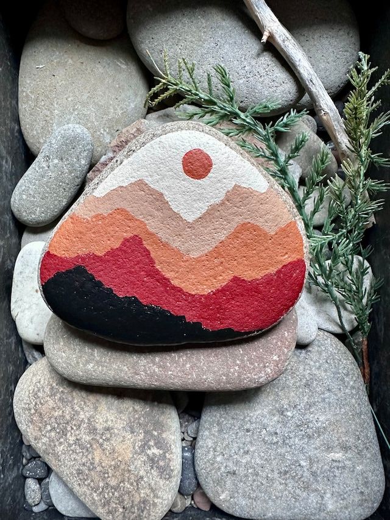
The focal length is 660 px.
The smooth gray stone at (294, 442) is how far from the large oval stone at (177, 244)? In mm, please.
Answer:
Roughly 114 mm
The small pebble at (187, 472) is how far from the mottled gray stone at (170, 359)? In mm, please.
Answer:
Roughly 71 mm
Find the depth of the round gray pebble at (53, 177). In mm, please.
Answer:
Roughly 300 mm
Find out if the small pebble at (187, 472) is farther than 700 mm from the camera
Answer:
No
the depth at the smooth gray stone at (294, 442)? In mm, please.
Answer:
Roughly 299 mm
